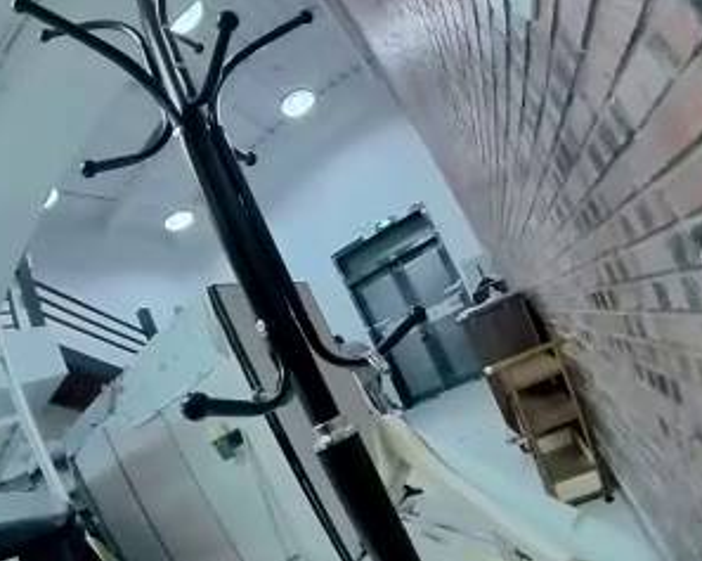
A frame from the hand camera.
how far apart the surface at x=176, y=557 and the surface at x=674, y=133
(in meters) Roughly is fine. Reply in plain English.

The actual distance between the surface at x=176, y=557 and the surface at x=674, y=133 is close to 3.51m.

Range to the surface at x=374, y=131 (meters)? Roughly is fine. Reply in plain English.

The z-distance from the camera to the surface at x=374, y=131 is 6.16m.

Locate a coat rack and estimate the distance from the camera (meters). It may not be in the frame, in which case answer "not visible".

x=232, y=207, 0.38m

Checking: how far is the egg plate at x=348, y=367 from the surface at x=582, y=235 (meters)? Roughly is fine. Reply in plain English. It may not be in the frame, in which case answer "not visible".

not visible

